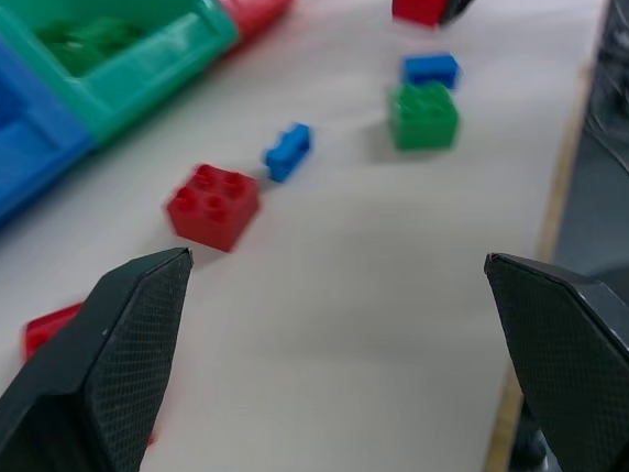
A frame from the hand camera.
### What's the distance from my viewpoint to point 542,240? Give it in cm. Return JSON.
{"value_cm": 18.8}

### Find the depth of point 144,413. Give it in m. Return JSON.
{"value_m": 0.072}

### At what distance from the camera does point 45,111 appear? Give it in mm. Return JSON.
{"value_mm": 198}

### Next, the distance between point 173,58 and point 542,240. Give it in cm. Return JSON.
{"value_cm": 21.8}

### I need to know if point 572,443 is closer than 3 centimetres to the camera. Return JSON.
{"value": false}

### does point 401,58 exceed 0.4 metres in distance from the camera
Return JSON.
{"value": false}

